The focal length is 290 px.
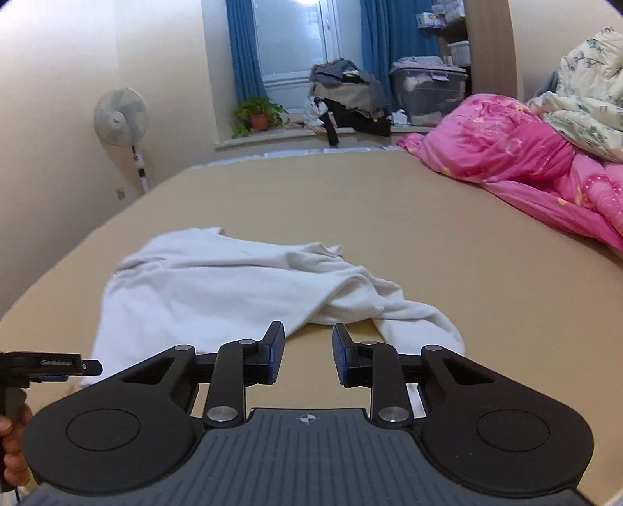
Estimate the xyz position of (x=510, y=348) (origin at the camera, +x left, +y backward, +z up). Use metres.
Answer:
(-0.268, -0.312, -0.117)

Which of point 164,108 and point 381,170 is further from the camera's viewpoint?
point 164,108

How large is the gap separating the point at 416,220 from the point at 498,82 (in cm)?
180.2

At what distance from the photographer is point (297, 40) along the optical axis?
2.087 metres

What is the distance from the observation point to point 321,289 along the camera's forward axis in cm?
38.6

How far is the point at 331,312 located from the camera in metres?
0.383

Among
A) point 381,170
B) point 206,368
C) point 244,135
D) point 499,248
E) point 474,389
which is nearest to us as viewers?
point 474,389

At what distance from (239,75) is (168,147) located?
938 millimetres

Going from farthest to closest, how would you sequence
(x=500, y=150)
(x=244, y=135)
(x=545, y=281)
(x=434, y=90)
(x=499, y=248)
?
(x=244, y=135) > (x=434, y=90) > (x=500, y=150) > (x=499, y=248) > (x=545, y=281)

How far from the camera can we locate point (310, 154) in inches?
53.47

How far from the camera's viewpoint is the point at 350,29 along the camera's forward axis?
6.574 feet

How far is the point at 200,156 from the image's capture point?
6.456 ft

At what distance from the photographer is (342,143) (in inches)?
72.54

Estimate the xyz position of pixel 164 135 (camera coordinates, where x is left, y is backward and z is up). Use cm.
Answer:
(112.3, -185.3, 96.1)

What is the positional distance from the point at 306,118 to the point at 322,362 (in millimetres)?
2011

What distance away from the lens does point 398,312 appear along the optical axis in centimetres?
36.6

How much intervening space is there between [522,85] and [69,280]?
265.5 centimetres

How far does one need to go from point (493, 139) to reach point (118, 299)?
1.147 metres

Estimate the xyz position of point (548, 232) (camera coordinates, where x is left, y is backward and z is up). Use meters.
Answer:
(-0.609, -0.559, 0.076)

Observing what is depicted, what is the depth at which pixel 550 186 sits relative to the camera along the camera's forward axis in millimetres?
656

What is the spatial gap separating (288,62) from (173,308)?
2580 mm

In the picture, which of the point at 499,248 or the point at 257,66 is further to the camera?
the point at 257,66

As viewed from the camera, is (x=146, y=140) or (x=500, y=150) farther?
(x=146, y=140)
